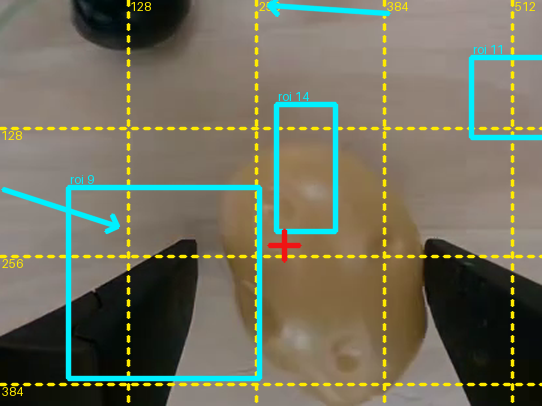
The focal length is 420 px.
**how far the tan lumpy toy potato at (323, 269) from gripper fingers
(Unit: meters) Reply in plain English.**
0.028 m in a straight line.

